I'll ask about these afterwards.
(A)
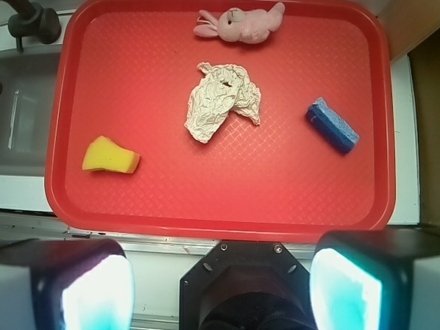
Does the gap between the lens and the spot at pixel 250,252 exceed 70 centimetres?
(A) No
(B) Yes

A

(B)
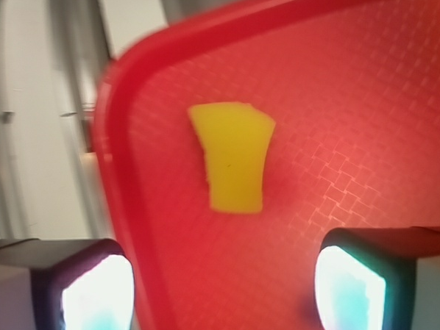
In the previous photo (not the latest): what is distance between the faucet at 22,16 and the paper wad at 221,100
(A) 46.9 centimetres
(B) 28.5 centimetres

B

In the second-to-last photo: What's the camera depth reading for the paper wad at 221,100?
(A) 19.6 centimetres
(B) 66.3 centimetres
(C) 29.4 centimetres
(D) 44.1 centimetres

C

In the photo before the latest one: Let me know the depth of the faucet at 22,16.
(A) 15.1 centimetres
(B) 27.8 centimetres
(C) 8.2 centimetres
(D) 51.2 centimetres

B

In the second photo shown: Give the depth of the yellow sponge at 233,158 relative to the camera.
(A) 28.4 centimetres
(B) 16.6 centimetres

B

